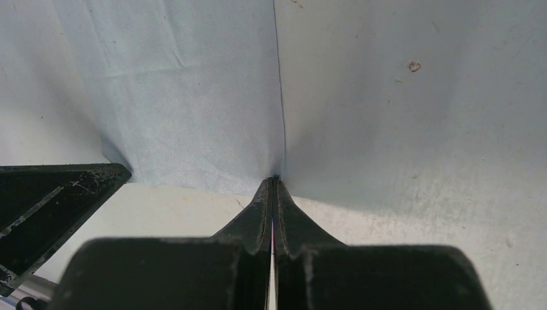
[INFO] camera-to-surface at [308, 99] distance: 127 mm.
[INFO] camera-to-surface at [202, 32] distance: 135 mm.
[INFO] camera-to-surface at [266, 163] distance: 150 mm.
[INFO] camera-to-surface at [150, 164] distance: 187 mm.
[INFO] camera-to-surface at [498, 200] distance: 113 mm.
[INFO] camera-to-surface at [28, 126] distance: 227 mm.
